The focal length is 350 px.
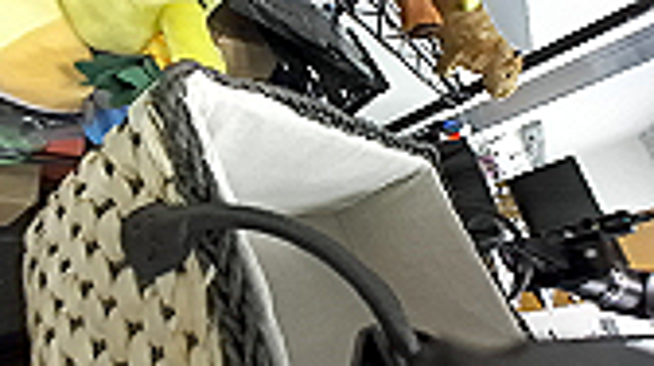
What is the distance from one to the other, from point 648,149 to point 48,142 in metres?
4.334

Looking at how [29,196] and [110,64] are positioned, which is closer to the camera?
[110,64]

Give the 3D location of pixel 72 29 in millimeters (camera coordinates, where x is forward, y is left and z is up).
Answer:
(376, 271, 177)

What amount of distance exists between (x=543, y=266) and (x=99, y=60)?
1.689 ft

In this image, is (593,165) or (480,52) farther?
(593,165)

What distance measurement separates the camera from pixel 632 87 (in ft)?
6.170

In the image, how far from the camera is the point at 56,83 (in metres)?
0.375

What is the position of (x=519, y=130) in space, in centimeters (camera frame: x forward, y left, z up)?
(208.5, -118.2, 37.3)

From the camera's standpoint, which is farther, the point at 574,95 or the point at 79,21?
the point at 574,95

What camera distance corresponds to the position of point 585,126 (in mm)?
2398

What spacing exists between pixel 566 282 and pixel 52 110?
24.07 inches

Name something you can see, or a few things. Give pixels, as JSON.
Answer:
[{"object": "basket", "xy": [79, 282]}]

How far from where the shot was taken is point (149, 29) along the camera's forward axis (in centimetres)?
37.6

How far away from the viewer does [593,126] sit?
2447 millimetres

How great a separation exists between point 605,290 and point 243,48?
546 mm

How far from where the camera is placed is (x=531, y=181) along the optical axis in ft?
6.285

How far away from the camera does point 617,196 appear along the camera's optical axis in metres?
3.188

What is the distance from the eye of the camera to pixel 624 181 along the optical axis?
3192 mm
